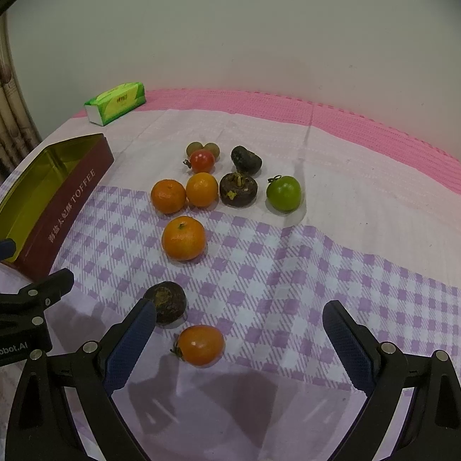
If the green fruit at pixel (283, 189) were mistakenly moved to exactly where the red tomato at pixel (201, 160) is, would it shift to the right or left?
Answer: Left.
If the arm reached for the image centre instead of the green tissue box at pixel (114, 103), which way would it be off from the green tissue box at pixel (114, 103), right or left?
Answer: Right.
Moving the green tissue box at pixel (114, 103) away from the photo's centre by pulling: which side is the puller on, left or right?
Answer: Left.
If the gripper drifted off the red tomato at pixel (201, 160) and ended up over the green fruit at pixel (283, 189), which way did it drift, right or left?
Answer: Right.
